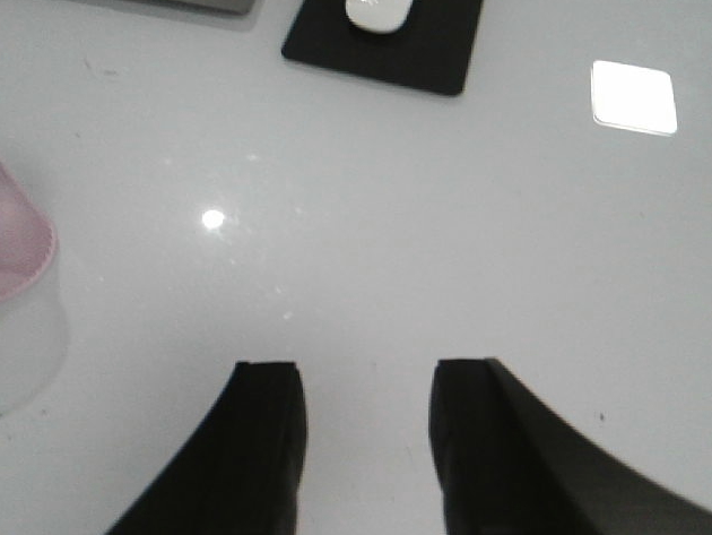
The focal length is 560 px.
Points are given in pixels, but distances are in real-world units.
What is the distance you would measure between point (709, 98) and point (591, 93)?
112 millimetres

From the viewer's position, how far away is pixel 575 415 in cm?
36.4

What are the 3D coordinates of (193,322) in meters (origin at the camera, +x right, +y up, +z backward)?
(-0.107, -0.036, -0.369)

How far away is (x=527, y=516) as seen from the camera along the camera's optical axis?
3.00 inches

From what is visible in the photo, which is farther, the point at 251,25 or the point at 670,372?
the point at 251,25

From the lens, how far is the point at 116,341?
0.360 m

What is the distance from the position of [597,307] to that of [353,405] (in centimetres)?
19.0

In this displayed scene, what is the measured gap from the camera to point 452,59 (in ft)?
1.638

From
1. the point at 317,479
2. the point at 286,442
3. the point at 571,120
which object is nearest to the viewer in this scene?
the point at 286,442

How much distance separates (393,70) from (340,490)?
0.343 meters

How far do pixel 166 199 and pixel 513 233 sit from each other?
260 mm

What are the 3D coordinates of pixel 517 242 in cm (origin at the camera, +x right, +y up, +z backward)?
(12.1, 1.9, -41.9)

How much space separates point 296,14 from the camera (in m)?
0.511

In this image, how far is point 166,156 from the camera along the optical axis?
1.400ft

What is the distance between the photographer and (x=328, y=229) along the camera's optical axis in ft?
1.346

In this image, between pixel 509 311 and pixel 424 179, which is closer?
pixel 509 311

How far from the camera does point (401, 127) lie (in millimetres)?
461

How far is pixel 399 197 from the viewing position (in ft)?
1.405

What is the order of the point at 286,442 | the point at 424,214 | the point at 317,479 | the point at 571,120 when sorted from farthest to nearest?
the point at 571,120 → the point at 424,214 → the point at 317,479 → the point at 286,442

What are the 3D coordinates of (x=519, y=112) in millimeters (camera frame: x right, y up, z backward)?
(141, 134, -480)

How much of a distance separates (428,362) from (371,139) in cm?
18.9

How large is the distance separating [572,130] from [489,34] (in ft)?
0.416

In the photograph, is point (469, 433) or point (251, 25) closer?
point (469, 433)
